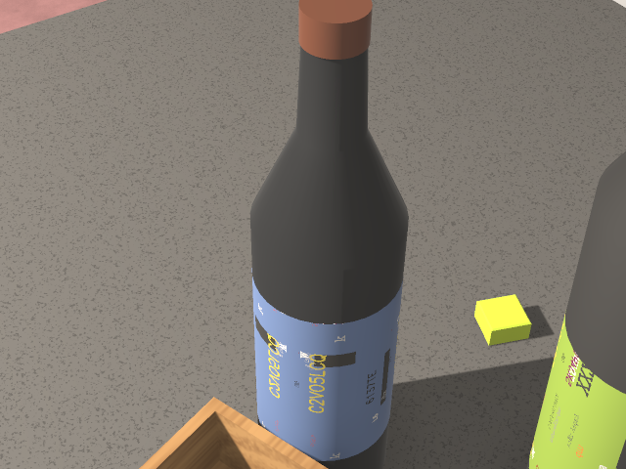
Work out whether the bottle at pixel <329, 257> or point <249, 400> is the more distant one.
Point <249, 400>

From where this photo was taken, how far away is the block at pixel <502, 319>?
69.8 cm

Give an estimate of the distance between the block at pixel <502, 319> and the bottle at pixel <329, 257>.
24.6 cm

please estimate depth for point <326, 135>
46.4 cm

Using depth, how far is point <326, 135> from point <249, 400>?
25.4 cm

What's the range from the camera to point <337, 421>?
56.4 cm

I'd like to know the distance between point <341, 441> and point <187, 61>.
46.7 cm

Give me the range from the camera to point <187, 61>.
94.1 cm

